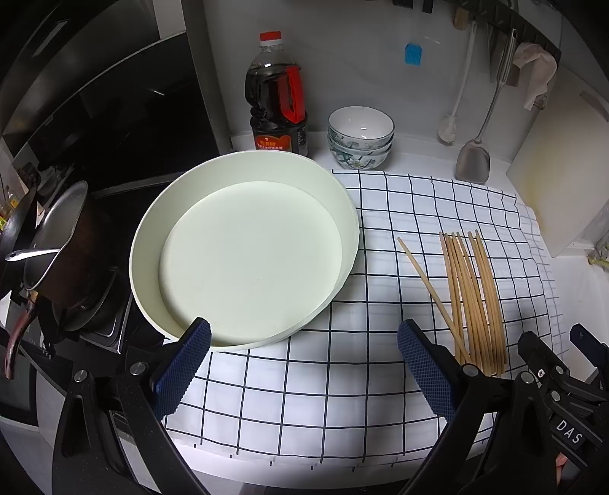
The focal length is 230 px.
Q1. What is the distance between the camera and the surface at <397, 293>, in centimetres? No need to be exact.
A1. Around 29 centimetres.

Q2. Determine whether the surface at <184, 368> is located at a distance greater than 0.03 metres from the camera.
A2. yes

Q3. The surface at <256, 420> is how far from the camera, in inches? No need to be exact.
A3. Somewhere near 8 inches.

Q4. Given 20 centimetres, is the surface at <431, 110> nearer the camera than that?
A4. no

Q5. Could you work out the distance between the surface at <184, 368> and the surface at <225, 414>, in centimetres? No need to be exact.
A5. ~20 centimetres

